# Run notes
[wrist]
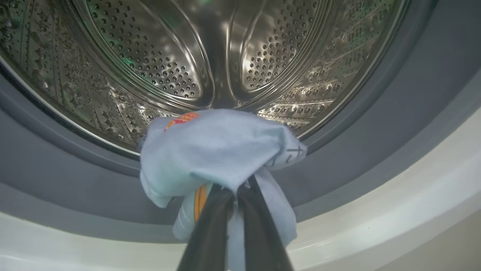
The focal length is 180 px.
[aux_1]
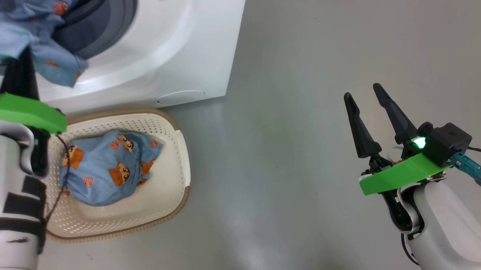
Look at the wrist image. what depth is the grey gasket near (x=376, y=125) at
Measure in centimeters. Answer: 13.3
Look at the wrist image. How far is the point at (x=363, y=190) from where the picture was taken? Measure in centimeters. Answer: 14.0
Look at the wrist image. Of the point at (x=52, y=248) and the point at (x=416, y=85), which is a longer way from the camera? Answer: point at (x=52, y=248)
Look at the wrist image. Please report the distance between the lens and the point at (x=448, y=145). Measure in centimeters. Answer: 12.7
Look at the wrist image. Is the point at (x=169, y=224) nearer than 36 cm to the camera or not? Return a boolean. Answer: true
